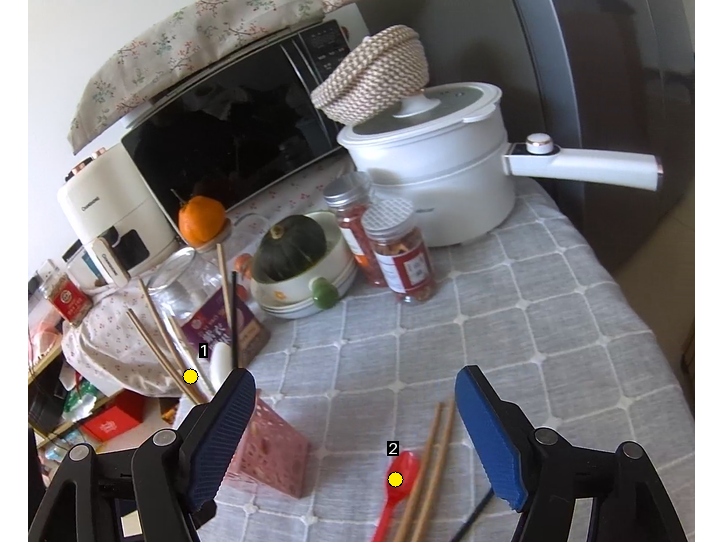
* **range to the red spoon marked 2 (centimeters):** 23
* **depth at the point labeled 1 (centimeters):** 26
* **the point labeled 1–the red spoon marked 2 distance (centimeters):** 21
